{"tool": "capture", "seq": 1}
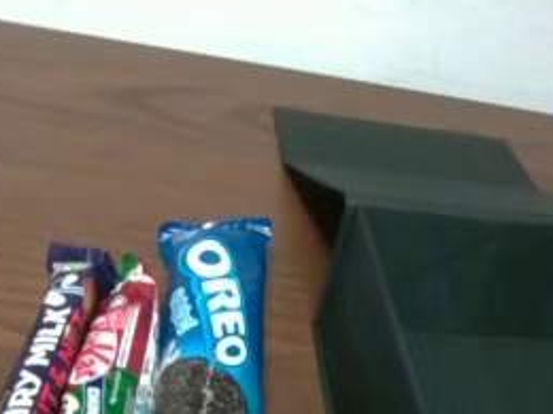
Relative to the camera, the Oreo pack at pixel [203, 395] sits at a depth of 10.0 inches.
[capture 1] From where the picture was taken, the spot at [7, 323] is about 12.7 inches away.
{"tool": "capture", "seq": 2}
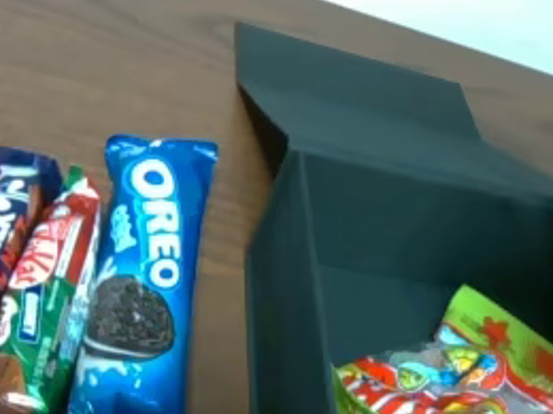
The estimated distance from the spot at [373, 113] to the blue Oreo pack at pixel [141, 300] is 11.1 inches.
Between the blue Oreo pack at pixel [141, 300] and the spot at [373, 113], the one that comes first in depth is the blue Oreo pack at pixel [141, 300].
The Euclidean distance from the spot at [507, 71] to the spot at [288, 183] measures 16.3 inches.
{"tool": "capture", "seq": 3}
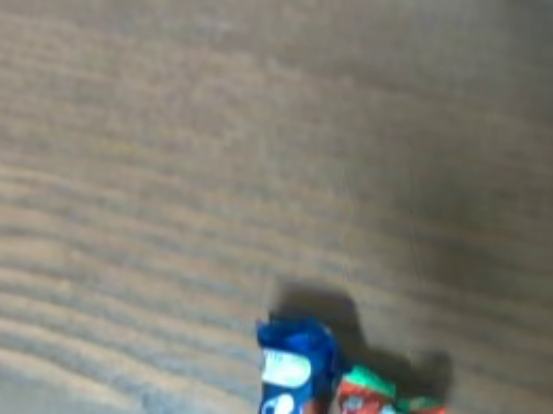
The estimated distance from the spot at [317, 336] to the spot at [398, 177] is 2.9 inches.
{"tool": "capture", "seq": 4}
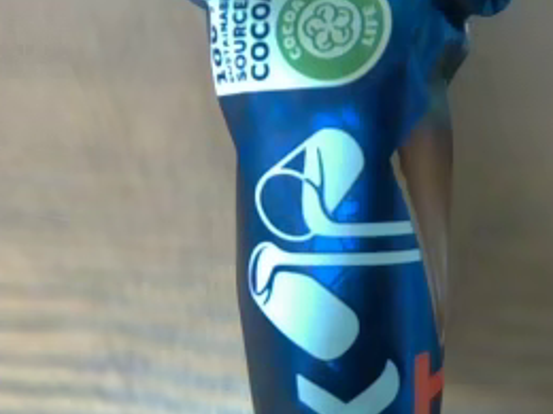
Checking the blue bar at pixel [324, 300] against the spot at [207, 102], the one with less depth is the blue bar at pixel [324, 300].
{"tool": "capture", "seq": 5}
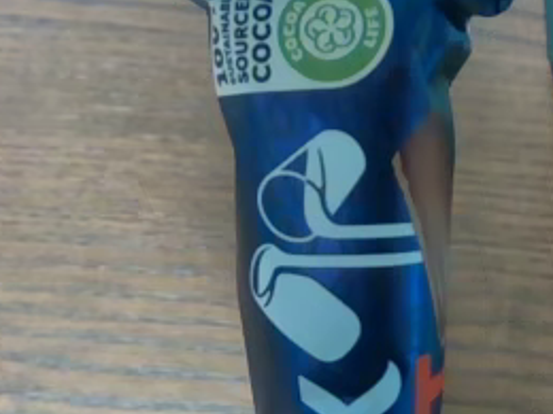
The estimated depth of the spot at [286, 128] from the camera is 2.6 inches.
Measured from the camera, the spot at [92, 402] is 10.2 inches away.
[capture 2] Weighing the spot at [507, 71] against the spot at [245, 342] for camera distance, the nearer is the spot at [245, 342].
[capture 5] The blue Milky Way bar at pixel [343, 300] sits 2.6 inches from the camera.
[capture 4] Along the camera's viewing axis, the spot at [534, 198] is 9.2 inches out.
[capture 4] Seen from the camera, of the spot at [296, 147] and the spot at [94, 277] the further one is the spot at [94, 277].
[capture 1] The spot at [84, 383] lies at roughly 10.5 inches from the camera.
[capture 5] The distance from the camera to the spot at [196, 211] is 11.1 inches.
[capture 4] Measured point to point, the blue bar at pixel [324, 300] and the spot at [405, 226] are 0.4 inches apart.
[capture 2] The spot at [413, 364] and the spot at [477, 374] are 1.2 inches apart.
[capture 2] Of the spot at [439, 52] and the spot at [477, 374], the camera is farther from the spot at [439, 52].
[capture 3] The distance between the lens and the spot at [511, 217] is 10.3 inches.
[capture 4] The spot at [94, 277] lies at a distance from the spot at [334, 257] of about 7.5 inches.
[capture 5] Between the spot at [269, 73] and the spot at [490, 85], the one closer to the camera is the spot at [269, 73].
